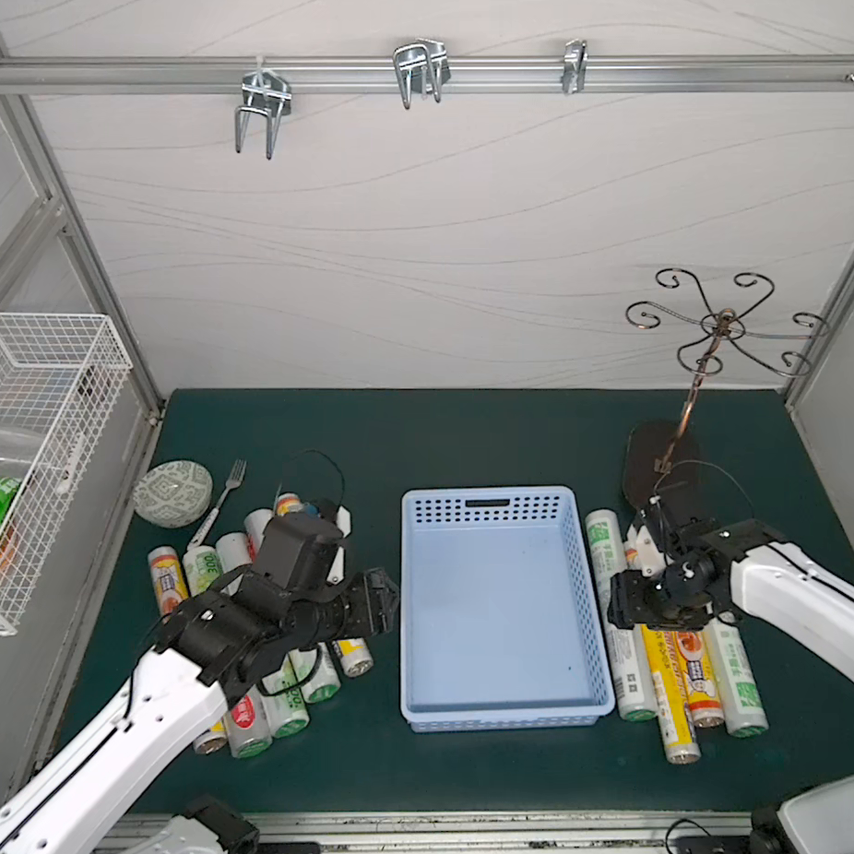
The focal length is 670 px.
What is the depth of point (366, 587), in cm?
67.1
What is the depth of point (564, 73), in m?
0.791
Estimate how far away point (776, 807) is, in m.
0.659
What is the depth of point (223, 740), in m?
0.818
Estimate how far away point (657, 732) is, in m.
0.844
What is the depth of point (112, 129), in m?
0.888
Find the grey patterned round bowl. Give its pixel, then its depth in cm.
(168, 494), 106.4 cm
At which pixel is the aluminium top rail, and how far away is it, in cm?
(410, 76), 77.1 cm
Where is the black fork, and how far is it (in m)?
(240, 468), 1.114 m
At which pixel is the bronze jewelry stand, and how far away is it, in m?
(662, 455), 1.096 m
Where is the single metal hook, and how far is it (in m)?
(573, 78), 0.794 m
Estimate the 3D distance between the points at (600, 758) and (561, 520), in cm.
33.9
